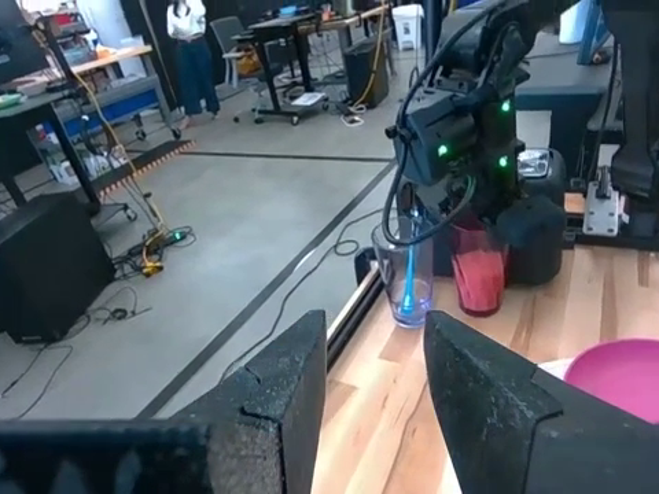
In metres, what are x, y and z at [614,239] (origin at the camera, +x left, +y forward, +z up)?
(-0.457, 0.701, 0.012)

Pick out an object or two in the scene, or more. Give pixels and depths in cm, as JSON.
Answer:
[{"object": "teal-handled spoon", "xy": [407, 280], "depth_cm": 62.3}, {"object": "translucent pink cup", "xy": [477, 279], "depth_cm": 60.6}]

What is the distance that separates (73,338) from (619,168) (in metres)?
2.405

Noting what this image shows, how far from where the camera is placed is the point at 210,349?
195.5 centimetres

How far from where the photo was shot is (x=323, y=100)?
451.9 cm

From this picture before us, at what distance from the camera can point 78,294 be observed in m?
2.374

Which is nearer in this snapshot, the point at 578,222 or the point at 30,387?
the point at 578,222

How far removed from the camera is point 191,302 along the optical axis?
2.274 meters

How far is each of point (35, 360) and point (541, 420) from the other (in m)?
2.587

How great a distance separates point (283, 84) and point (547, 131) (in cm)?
433.6

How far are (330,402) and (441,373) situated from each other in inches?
19.71

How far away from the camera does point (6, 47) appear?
8.718ft

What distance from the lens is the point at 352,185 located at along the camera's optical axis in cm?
304.3

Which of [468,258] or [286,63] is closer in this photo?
[468,258]

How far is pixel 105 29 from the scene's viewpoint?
4.473 m

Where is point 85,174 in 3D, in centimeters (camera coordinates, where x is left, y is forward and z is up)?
(182.4, 334.3, 54.0)

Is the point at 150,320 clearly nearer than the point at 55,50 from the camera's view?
Yes

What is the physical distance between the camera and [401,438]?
50.0cm
